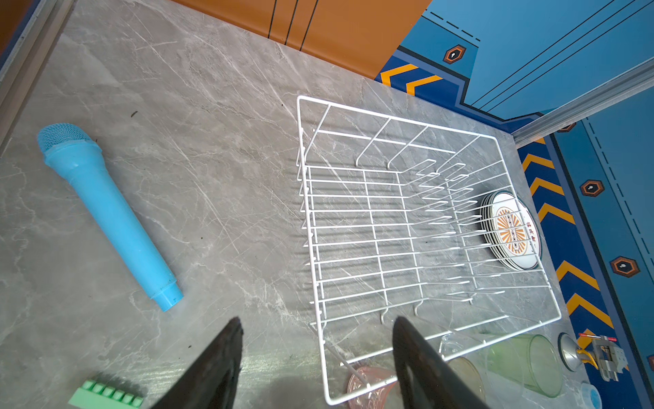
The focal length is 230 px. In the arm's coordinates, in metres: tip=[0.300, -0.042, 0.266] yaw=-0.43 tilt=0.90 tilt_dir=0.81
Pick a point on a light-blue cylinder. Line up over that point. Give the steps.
Light-blue cylinder: pixel (73, 156)
Where the gripper would land: (245, 307)
Gap right in the image ≈ -0.203 m
Gap up in the image ≈ 0.148 m
Image right, in the arm's axes = (cos(yaw), sin(yaw)) = (cos(-0.43), sin(-0.43)) = (0.909, -0.417)
Image up, in the arm's axes = (-sin(yaw), cos(yaw)) = (0.417, 0.909)
Move = gap right · image right + gap up · image up = -0.203 · (0.909, -0.417) + 0.148 · (0.417, 0.909) = (-0.123, 0.219) m
Target = tip + move = (0.300, -0.042) + (-0.123, 0.219) = (0.177, 0.177) m
Distance to move = √((-0.123)² + 0.219²) = 0.251 m
Lined up before the move (within 0.02 m)? 0.251 ≥ 0.02, so no
